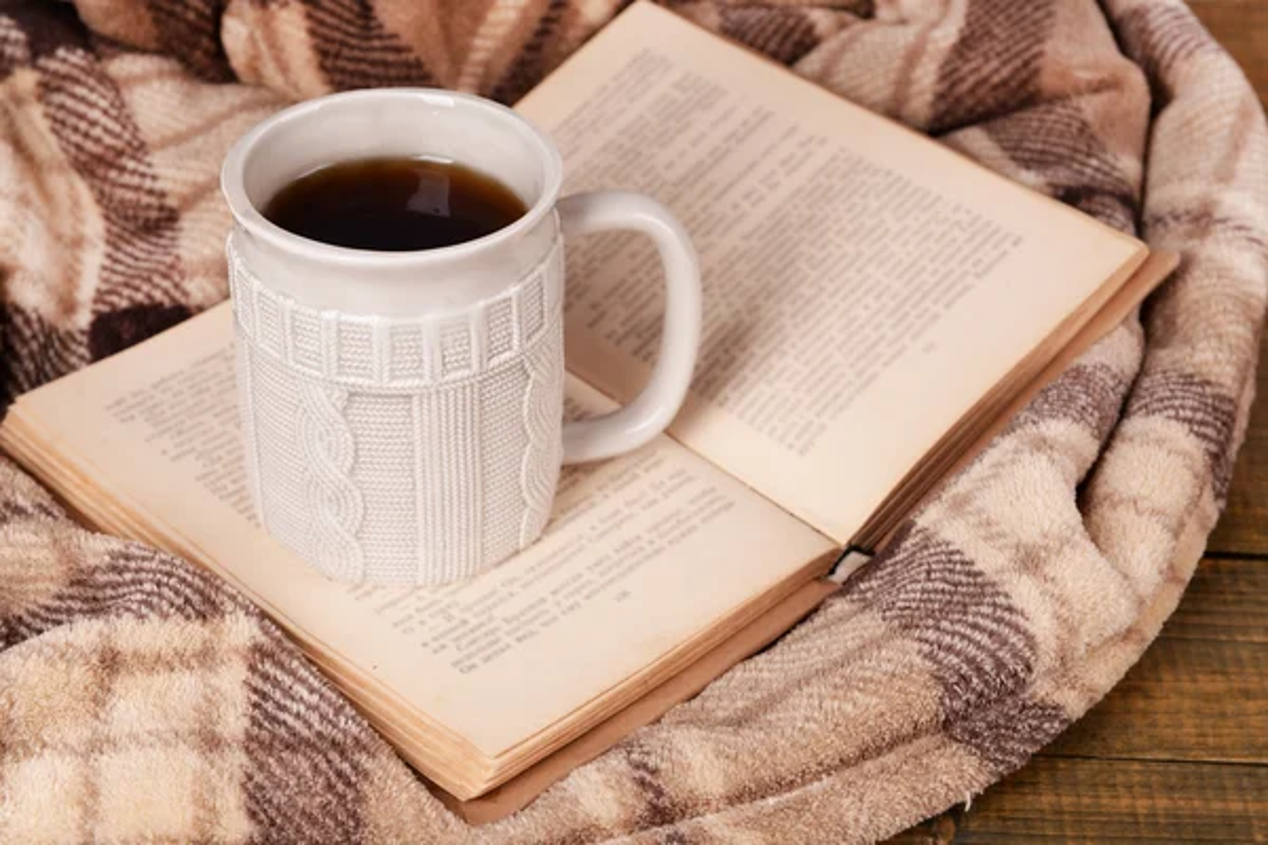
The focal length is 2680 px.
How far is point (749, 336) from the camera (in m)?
0.807
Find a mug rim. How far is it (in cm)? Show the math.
Location: (377, 256)
Endpoints: (220, 184), (558, 176)
Size in the image = √((558 - 220)² + (184 - 176)²) = 338 px
Real size ≈ 8.4 cm
Distance from the camera = focal length × real size / size in the image = 2680 × 8.4 / 338 = 66.6 cm
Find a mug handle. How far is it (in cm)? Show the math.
Location: (673, 332)
Endpoints: (635, 448), (643, 195)
Size in the image = √((643 - 635)² + (448 - 195)²) = 253 px
Real size ≈ 7.1 cm
Distance from the camera = focal length × real size / size in the image = 2680 × 7.1 / 253 = 75.2 cm
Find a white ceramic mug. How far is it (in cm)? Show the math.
Location: (425, 347)
Endpoints: (413, 579), (438, 94)
Size in the image = √((438 - 413)² + (579 - 94)²) = 486 px
Real size ≈ 12.6 cm
Distance from the camera = focal length × real size / size in the image = 2680 × 12.6 / 486 = 69.5 cm
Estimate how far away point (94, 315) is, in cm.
82.5
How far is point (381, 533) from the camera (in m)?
0.713
